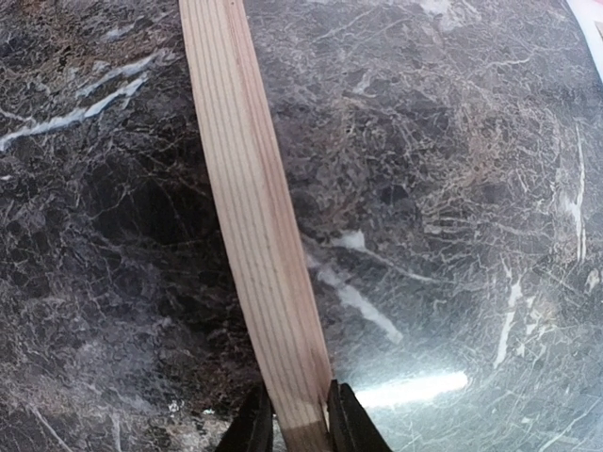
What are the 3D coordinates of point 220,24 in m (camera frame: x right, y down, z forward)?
(-0.023, -0.063, 0.086)

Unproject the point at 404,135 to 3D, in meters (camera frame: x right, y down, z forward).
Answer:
(0.040, -0.033, 0.108)

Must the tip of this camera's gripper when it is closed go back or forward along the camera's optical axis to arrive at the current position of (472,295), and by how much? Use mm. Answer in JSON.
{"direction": "forward", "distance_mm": 19}

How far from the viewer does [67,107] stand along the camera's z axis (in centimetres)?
9.6

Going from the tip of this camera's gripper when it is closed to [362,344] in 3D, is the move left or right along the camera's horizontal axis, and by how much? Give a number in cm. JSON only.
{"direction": "right", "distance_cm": 2.2}

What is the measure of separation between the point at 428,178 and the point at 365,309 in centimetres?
5.2

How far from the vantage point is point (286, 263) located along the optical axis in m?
0.089

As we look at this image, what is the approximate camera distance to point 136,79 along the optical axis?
98mm

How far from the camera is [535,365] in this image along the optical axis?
117 mm

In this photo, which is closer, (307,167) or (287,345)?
(287,345)

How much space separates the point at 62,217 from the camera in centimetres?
9.6

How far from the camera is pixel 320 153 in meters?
0.105

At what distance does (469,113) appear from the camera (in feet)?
0.363

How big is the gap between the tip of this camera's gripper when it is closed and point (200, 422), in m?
0.043

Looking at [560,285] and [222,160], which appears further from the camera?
[560,285]

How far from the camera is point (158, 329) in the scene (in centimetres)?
10.1

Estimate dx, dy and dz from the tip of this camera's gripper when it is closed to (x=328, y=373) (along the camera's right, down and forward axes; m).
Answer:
(0.009, -0.005, 0.009)

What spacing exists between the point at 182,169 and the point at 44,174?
0.057 metres

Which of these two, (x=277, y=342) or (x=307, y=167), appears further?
(x=307, y=167)

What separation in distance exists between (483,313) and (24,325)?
0.611ft

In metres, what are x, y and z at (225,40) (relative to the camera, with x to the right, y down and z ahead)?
(-0.020, -0.056, 0.084)

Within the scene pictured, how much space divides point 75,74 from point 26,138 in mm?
32

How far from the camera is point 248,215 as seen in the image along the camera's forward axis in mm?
83

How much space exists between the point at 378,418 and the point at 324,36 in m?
0.147
